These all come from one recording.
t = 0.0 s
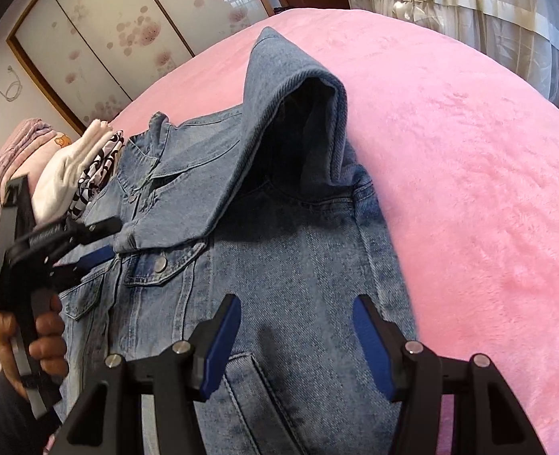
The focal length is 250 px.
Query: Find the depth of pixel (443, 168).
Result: 14.1 cm
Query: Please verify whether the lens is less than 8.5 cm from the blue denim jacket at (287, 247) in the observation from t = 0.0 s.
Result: Nope
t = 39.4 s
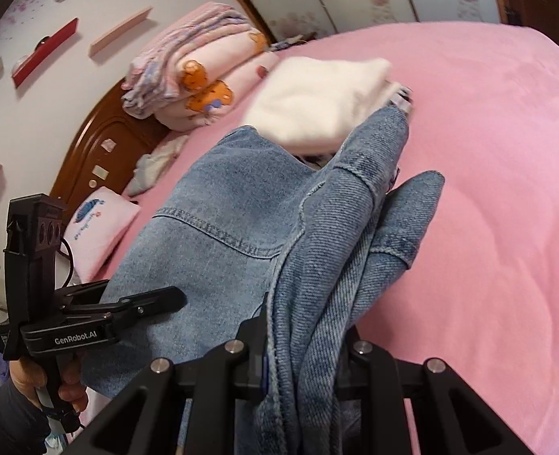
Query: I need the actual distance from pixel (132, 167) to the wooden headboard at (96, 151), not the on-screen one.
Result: 24.7 cm
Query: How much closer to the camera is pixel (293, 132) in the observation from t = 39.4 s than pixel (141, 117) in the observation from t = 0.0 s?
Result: 28.8 cm
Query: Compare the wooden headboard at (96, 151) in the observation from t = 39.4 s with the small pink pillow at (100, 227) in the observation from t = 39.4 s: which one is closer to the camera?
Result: The small pink pillow
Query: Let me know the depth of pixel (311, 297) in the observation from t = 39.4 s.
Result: 8.4 cm
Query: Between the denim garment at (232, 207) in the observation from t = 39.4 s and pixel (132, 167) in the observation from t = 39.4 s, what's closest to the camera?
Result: The denim garment at (232, 207) in the observation from t = 39.4 s
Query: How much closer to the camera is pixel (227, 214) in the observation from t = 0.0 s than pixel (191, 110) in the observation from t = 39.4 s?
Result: 84.1 cm
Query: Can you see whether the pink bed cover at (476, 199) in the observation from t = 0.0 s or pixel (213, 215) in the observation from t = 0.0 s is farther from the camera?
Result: Pixel (213, 215) in the observation from t = 0.0 s
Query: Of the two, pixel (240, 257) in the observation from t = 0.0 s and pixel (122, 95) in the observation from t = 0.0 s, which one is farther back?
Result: Pixel (122, 95) in the observation from t = 0.0 s
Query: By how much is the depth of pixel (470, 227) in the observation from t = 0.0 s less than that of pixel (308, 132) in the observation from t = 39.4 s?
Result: 27.8 cm
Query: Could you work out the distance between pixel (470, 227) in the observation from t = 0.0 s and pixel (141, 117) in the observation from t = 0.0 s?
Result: 92.6 cm
